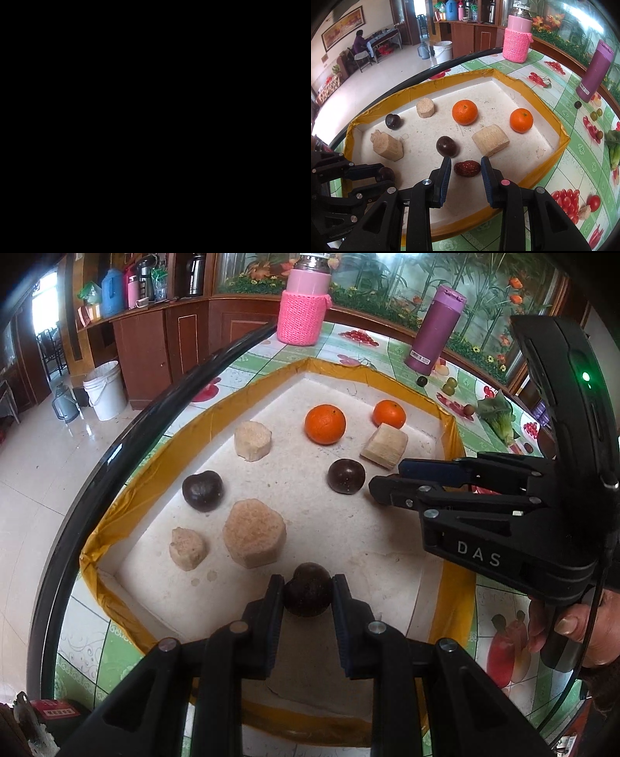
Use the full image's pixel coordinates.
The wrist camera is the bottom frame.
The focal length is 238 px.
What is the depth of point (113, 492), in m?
0.14
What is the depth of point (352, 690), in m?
0.11
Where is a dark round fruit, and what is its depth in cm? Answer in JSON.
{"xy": [308, 591], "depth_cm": 11.2}
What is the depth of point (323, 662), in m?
0.11
